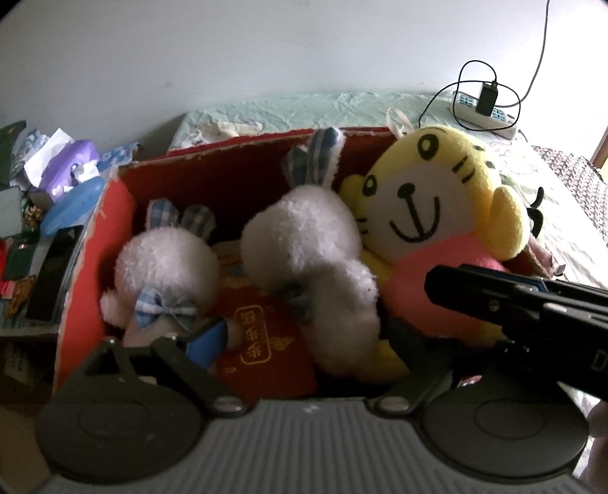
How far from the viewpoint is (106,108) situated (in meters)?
0.448

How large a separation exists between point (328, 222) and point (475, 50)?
2.292ft

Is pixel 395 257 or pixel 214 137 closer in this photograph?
pixel 395 257

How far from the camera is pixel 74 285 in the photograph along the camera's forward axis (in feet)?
0.399

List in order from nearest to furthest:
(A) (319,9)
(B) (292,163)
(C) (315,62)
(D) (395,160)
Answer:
(D) (395,160) → (B) (292,163) → (A) (319,9) → (C) (315,62)

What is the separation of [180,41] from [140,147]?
0.238 meters

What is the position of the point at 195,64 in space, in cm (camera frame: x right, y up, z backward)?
(-23.7, 37.8, -44.4)

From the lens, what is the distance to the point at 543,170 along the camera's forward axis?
42.4 cm

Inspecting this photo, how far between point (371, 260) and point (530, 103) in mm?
903

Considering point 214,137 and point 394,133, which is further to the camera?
point 214,137

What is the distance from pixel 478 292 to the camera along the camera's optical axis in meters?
0.098

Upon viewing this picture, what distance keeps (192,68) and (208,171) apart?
41.9cm

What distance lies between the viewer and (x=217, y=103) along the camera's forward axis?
52.6 cm

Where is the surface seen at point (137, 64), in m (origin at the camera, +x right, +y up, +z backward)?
(-0.360, 0.384, -0.398)

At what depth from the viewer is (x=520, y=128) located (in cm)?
67.7

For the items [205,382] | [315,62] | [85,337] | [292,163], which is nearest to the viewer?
[205,382]

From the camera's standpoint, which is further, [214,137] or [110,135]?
[110,135]

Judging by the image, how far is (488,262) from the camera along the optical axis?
14.2 cm

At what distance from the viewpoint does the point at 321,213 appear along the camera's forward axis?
0.503 feet

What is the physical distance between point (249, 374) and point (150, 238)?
109mm

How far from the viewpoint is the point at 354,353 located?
5.63 inches

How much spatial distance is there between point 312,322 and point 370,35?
587mm

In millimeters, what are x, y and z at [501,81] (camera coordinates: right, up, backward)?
(524, 472, -545)
